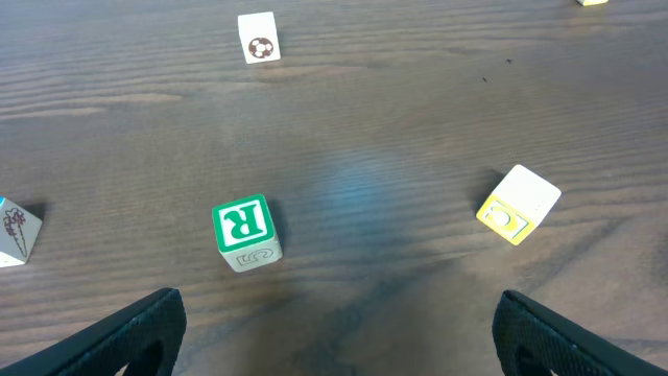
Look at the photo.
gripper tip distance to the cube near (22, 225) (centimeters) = 22.0
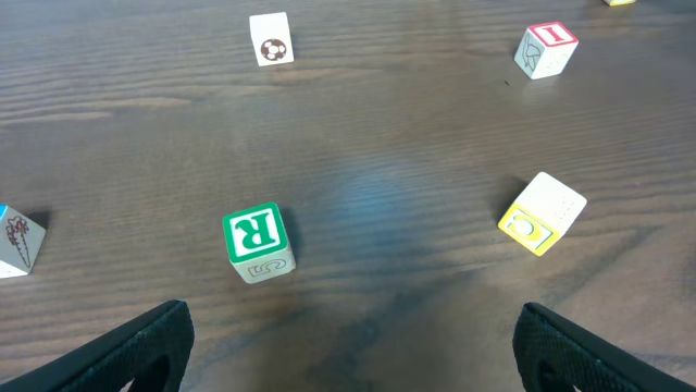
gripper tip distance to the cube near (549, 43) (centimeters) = 27.9
